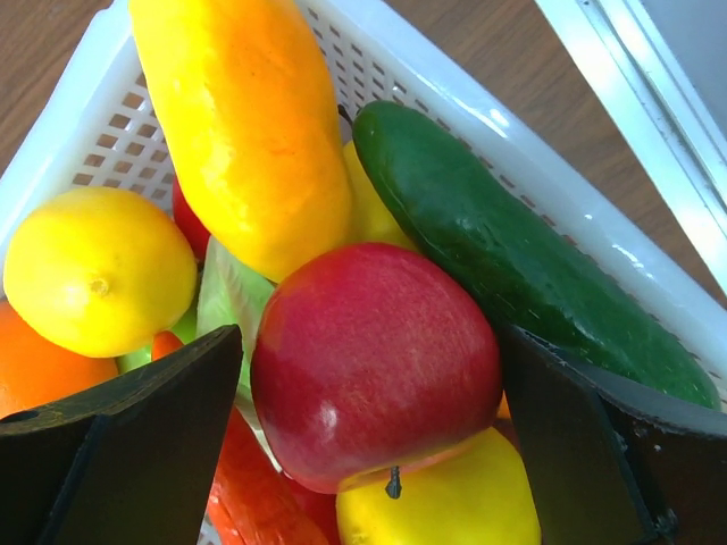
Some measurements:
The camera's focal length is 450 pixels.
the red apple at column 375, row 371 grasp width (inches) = 2.7
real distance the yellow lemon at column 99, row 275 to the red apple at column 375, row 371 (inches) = 4.0
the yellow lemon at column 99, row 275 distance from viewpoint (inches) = 5.7
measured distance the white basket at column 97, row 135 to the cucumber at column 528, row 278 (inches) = 6.9
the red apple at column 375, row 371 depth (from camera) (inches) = 4.2
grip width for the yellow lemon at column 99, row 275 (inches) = 2.3
